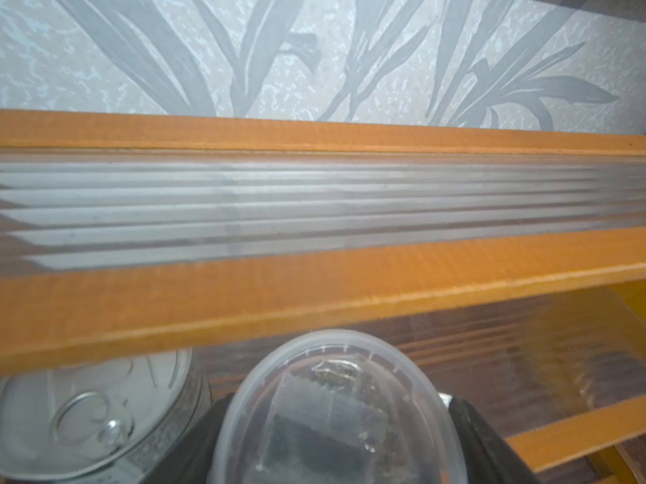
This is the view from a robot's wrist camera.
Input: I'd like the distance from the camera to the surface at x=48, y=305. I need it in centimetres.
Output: 6.9 centimetres, roughly.
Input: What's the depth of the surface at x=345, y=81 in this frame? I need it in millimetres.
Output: Looks like 388 millimetres.
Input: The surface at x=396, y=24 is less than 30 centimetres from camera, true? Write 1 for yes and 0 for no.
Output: 0
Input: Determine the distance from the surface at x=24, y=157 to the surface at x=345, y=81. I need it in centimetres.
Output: I'd say 35.0 centimetres.
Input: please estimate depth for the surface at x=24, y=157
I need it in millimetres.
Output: Looks like 113 millimetres.
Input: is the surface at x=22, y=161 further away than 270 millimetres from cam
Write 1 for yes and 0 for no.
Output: 0
